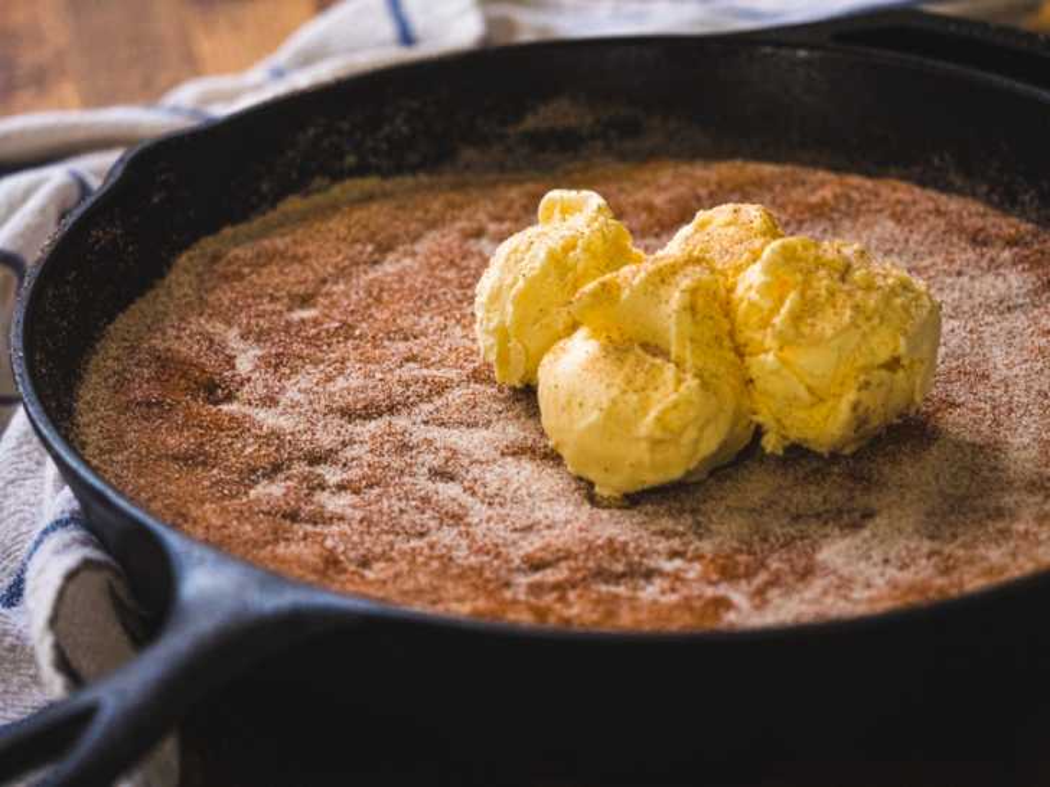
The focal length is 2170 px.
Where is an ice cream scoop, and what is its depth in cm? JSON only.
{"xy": [648, 378], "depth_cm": 54.5}
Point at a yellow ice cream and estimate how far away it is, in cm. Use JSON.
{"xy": [700, 339], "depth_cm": 55.1}
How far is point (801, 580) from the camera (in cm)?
52.3
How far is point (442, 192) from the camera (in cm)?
73.9
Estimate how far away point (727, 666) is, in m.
0.467
